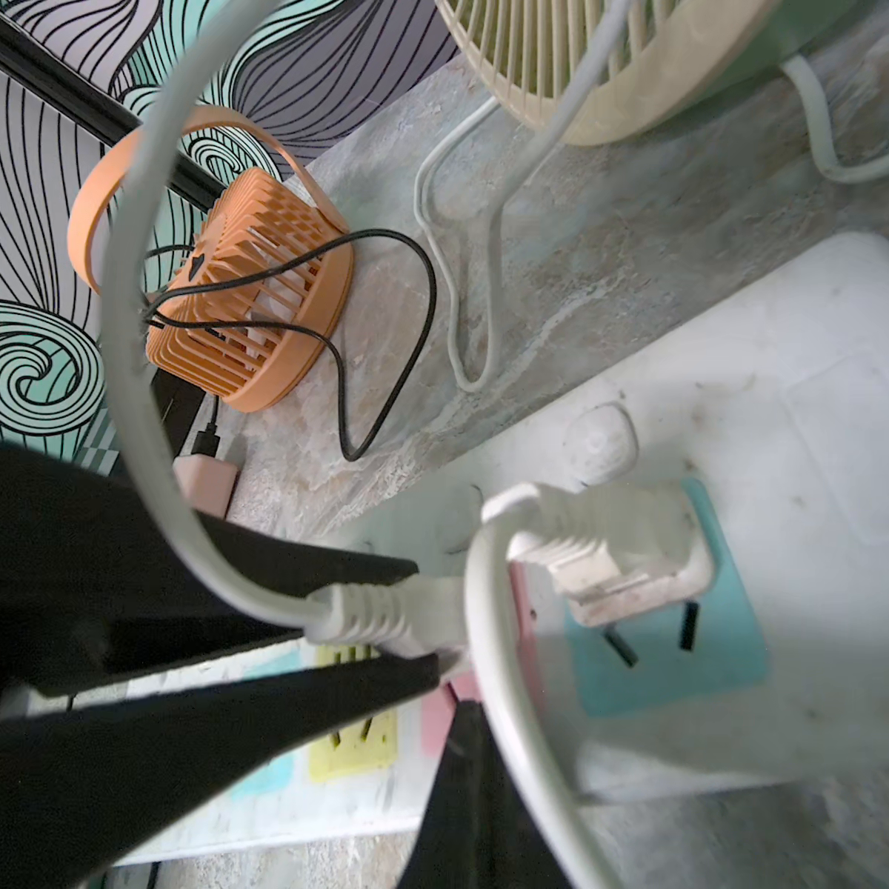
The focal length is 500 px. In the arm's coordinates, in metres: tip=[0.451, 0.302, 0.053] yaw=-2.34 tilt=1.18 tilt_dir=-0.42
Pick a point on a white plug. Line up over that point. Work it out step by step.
White plug: pixel (610, 584)
Spot straight below the gripper: (597, 741)
Gap right in the picture ≈ 0.027 m
Gap up in the picture ≈ 0.021 m
Picture right, in the arm's axes = (cos(yaw), sin(yaw)) = (cos(-2.34), sin(-2.34)) = (-0.696, -0.718)
Picture up, in the arm's axes = (-sin(yaw), cos(yaw)) = (0.718, -0.696)
Move = gap right * picture right + gap up * picture up = 0.027 * (-0.696, -0.718) + 0.021 * (0.718, -0.696) = (-0.004, -0.034) m
Goal = tip + move = (0.451, 0.302) + (-0.004, -0.034) = (0.447, 0.268) m
Distance to move = sqrt((-0.004)^2 + (-0.034)^2) = 0.034 m
Lined up to begin with (within 0.02 m)? 0.034 >= 0.02, so no
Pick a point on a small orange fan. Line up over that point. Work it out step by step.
Small orange fan: pixel (264, 227)
Spot straight below the gripper: (597, 741)
Gap right in the picture ≈ -0.136 m
Gap up in the picture ≈ 0.236 m
Picture right, in the arm's axes = (cos(yaw), sin(yaw)) = (cos(-2.34), sin(-2.34)) = (-0.696, -0.718)
Picture up, in the arm's axes = (-sin(yaw), cos(yaw)) = (0.718, -0.696)
Move = gap right * picture right + gap up * picture up = -0.136 * (-0.696, -0.718) + 0.236 * (0.718, -0.696) = (0.264, -0.067) m
Goal = tip + move = (0.451, 0.302) + (0.264, -0.067) = (0.715, 0.235) m
Distance to move = sqrt(0.264^2 + (-0.067)^2) = 0.272 m
Lined up to begin with (within 0.02 m)? 0.272 >= 0.02, so no
